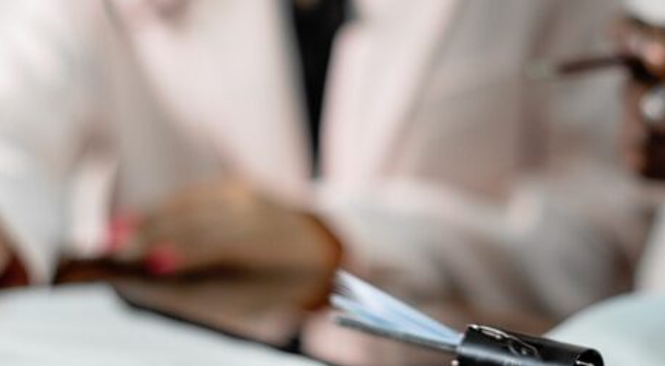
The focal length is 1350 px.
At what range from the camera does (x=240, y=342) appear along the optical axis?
847mm

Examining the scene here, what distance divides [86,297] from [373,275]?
2.16 ft

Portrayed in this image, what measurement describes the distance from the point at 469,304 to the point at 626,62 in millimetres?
720

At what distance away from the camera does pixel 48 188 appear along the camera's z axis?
62.1 inches

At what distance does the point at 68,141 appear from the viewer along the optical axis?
1.81 metres

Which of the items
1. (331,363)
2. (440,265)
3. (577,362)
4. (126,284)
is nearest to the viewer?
(577,362)

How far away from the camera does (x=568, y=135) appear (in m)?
1.73

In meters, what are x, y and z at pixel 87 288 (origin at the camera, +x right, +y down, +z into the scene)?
(-0.19, 0.08, 1.04)

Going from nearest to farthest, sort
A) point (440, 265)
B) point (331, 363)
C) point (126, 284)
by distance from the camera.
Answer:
point (331, 363)
point (126, 284)
point (440, 265)

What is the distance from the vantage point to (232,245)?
59.1 inches

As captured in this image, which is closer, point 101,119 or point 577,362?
point 577,362

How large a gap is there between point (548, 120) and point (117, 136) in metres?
0.58

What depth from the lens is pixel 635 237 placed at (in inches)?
66.3

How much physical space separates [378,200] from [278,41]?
0.86 feet

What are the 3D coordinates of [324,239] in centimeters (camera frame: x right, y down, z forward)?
(-1, 6, 152)

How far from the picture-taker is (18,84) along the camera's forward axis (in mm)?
1802

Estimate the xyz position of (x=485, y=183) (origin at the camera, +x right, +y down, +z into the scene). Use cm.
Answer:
(20, 0, 175)

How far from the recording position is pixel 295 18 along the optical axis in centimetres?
182

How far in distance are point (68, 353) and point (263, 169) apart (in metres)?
1.04

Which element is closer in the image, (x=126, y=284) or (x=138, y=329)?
(x=138, y=329)

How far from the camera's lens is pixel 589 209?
1.66 m

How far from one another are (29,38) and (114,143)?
18 cm
